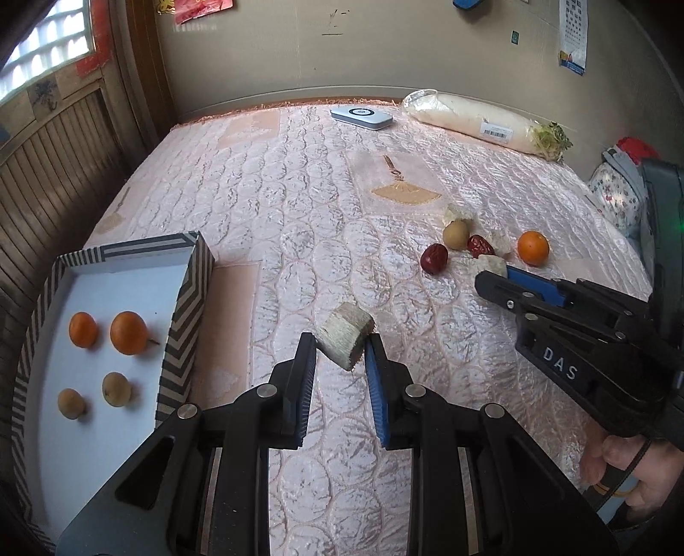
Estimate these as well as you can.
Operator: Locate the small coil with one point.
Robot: Not found
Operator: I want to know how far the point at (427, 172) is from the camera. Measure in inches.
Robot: Approximately 11.5 in
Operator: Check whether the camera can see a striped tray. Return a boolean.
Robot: True
